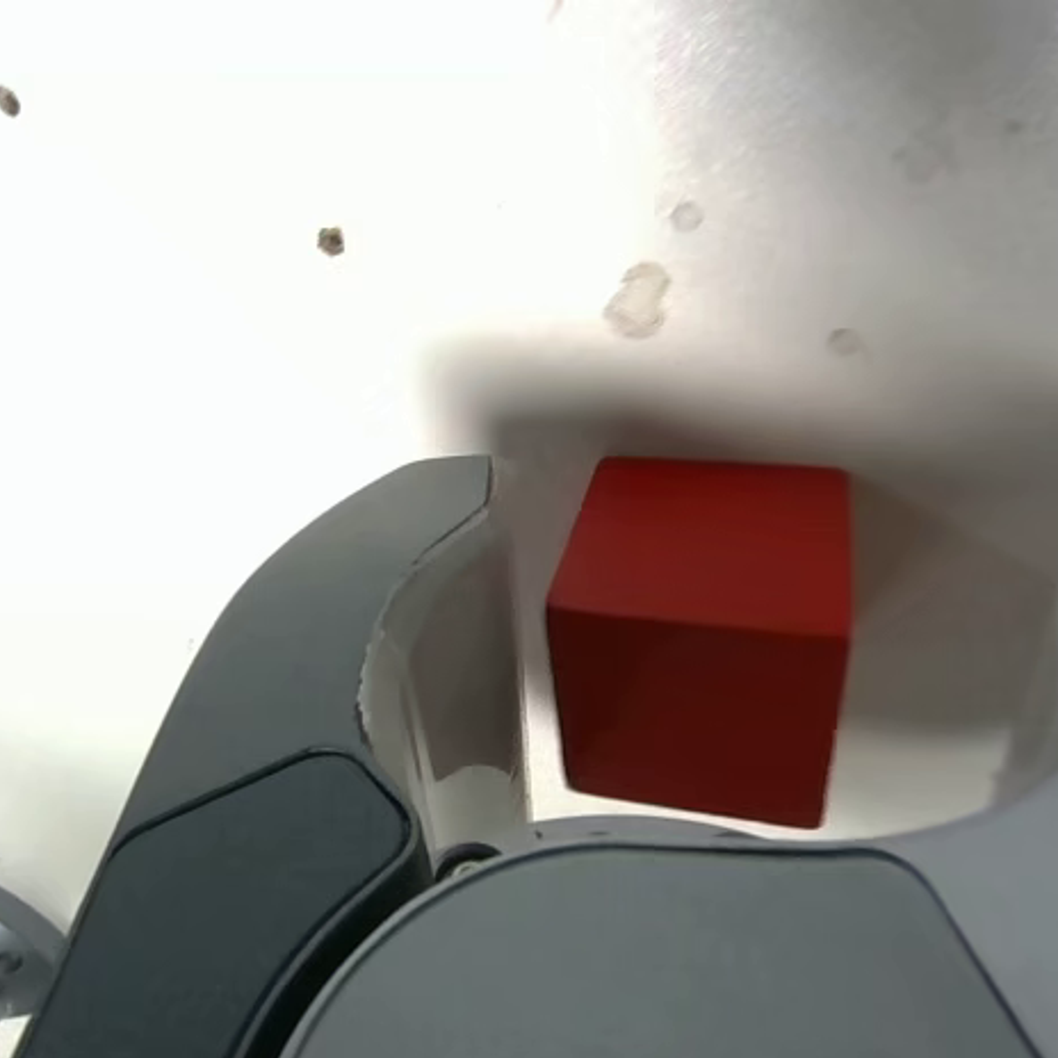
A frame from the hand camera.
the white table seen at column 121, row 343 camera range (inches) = 7
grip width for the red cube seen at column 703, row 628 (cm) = 4
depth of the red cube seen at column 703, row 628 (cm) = 11
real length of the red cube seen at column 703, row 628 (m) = 0.05
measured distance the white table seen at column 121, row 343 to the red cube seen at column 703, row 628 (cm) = 12
